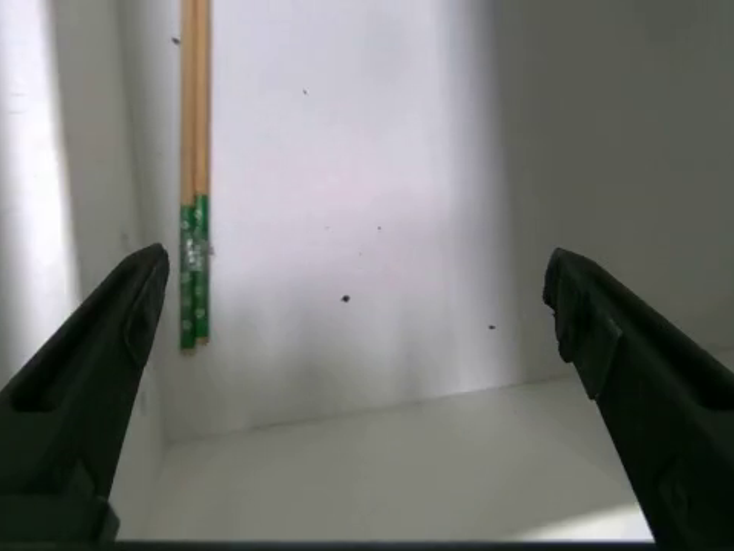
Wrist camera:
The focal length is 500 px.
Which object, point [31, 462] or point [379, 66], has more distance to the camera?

point [379, 66]

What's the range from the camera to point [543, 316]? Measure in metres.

0.263

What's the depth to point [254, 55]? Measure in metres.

0.234

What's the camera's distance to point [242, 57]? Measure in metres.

0.234

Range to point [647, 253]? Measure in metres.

0.274

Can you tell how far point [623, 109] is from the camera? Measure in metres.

0.266

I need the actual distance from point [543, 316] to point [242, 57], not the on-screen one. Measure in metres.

0.196

